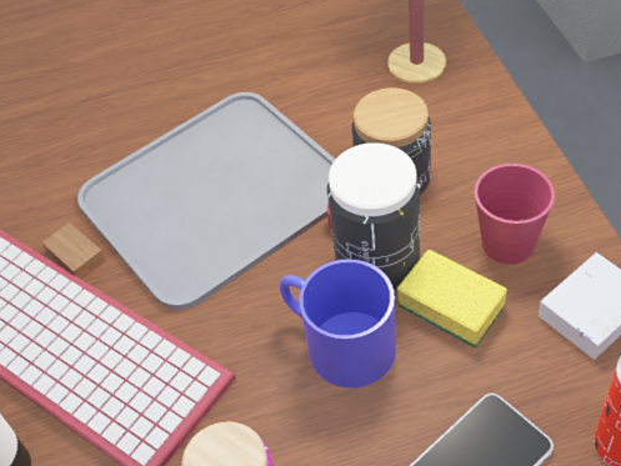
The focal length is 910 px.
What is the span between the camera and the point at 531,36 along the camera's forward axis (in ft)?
7.32

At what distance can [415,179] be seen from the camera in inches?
33.71

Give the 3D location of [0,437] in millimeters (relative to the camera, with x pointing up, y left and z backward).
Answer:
(-178, 270, -800)

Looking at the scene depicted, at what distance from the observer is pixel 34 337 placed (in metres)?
0.94

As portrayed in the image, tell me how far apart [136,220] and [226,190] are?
0.353 ft

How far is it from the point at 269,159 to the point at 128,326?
26.9 centimetres

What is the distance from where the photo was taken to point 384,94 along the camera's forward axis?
976 millimetres

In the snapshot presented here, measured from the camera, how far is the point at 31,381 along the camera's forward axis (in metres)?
0.90

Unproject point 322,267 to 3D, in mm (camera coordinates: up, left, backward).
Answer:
(-33, -12, -862)

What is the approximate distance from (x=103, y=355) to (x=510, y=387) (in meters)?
0.40

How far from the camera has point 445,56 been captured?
1.16m

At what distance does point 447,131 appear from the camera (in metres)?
1.08

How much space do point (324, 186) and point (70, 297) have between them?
0.30 meters

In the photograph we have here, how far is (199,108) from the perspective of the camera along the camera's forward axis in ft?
3.76

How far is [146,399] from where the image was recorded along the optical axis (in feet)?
2.88

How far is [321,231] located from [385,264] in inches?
4.88

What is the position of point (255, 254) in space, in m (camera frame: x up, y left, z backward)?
(-0.023, 0.059, -0.981)
